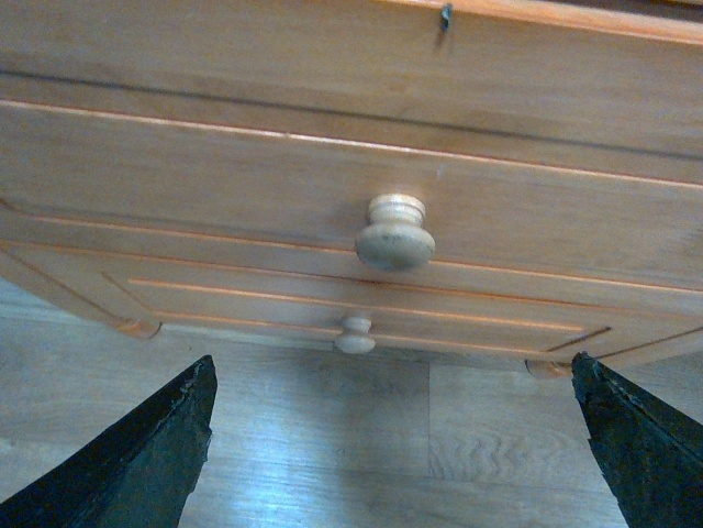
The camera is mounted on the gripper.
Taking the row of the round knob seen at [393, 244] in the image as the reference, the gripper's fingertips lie below it.
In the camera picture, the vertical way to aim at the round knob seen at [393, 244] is up.
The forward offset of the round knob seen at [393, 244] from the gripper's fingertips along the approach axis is 4 cm.
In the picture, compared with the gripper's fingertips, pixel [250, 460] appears lower.
